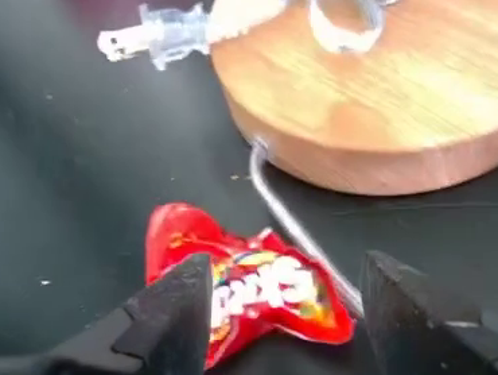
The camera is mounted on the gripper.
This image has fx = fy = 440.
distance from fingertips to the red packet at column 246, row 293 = 29 millimeters
